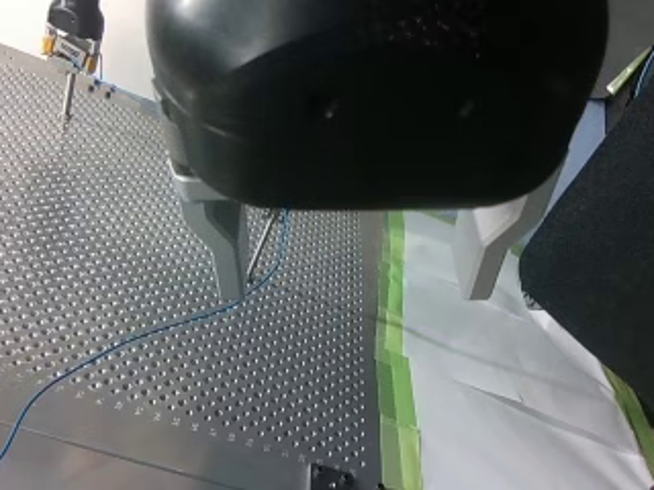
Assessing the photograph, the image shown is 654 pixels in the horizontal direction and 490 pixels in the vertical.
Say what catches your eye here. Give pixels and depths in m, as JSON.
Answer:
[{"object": "narrow post", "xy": [262, 241], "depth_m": 0.816}, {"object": "white sheet", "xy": [497, 388], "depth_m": 0.896}]

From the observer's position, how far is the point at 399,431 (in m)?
0.749

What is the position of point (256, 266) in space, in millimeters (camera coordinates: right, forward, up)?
(-101, 883, -31)

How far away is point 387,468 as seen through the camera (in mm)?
698

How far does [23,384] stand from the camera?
600 mm

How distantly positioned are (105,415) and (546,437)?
583 millimetres

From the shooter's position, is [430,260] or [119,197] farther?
[430,260]

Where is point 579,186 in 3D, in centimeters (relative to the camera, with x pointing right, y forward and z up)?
(43.5, 109.5, 10.0)

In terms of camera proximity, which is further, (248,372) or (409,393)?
(409,393)

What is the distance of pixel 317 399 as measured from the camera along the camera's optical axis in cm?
73.6

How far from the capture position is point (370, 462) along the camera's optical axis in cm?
69.5

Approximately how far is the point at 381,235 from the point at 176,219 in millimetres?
368

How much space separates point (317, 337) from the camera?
0.819 m

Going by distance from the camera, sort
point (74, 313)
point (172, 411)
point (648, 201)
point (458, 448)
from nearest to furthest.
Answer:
point (172, 411) → point (74, 313) → point (458, 448) → point (648, 201)

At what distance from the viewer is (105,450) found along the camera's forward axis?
58.1cm

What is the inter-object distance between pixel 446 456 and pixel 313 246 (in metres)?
0.381

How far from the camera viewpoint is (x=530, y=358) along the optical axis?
0.995 metres

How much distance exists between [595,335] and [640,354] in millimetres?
77
